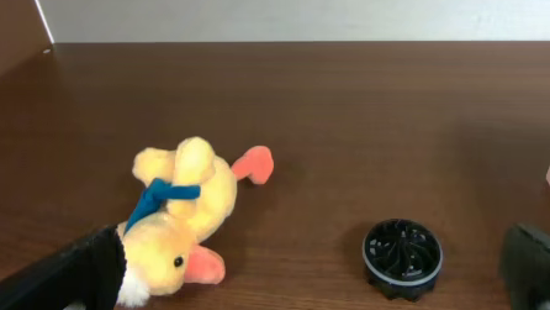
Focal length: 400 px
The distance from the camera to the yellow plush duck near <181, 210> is 270 millimeters.
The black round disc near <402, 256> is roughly 50 millimeters across.
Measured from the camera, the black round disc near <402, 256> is 262 millimeters away.
